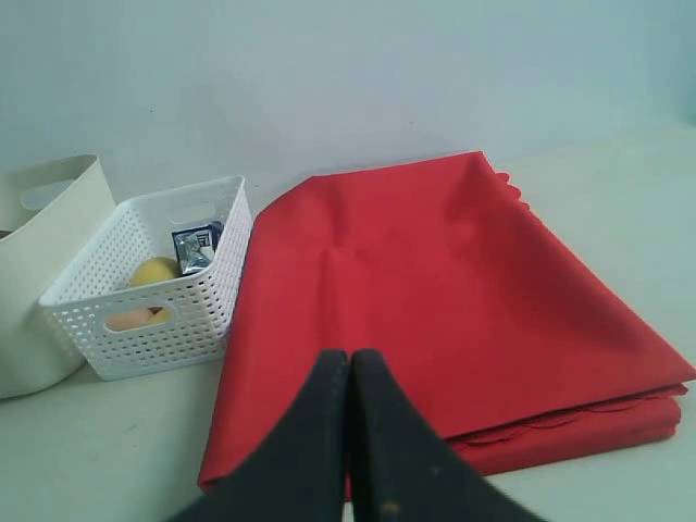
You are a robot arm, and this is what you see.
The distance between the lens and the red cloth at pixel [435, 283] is 471 millimeters.
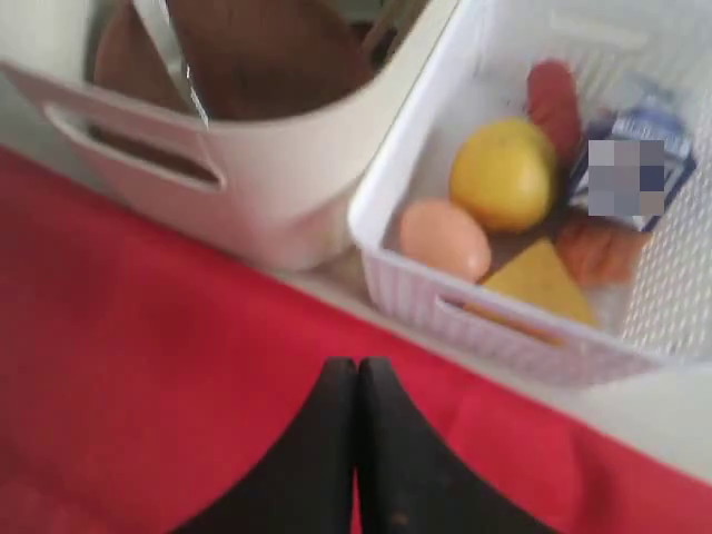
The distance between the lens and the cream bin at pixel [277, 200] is 219 millimeters.
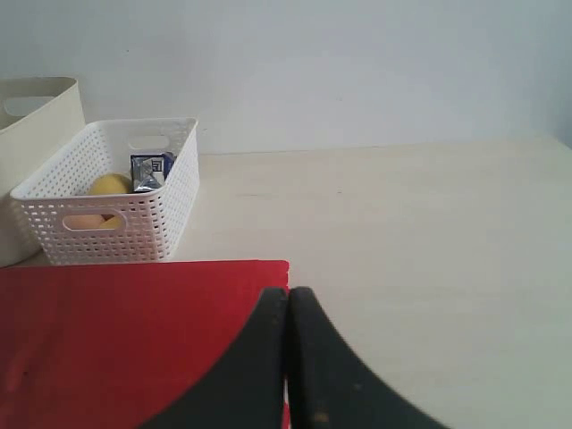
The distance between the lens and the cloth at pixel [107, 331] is 366 millimeters.
